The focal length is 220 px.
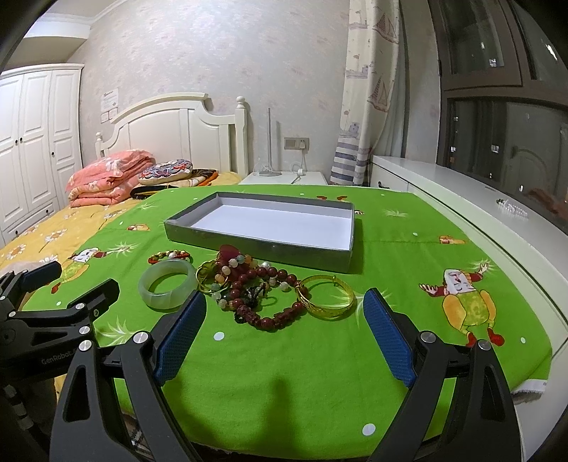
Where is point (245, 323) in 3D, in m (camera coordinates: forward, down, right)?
(0.200, 0.086, -0.039)

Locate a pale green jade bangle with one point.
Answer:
(166,284)

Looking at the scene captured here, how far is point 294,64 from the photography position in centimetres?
118.9

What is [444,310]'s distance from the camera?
0.629 feet

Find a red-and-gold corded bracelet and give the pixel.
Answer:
(170, 256)

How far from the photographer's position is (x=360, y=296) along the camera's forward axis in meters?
0.23

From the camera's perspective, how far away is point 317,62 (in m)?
1.17

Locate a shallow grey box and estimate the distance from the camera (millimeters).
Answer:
[256,246], 284 millimeters

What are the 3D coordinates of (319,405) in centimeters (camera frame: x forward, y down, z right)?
(12.5, 12.7, 2.5)

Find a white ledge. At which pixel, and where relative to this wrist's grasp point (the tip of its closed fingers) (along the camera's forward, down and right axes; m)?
(461,198), offset (0.233, -0.115, 0.384)

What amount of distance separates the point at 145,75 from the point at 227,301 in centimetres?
207.0

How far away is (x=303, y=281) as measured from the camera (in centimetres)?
23.7

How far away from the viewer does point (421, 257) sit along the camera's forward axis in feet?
0.94

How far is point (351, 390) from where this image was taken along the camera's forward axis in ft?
0.44

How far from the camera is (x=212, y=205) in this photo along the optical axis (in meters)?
0.45

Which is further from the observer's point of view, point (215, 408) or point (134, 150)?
point (134, 150)

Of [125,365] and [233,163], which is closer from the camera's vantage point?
[125,365]

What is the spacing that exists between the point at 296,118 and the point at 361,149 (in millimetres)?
648

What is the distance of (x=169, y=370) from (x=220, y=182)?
136.1 cm

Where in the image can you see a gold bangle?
(325, 296)

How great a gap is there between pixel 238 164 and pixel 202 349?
150.7 cm

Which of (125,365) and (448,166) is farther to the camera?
(448,166)
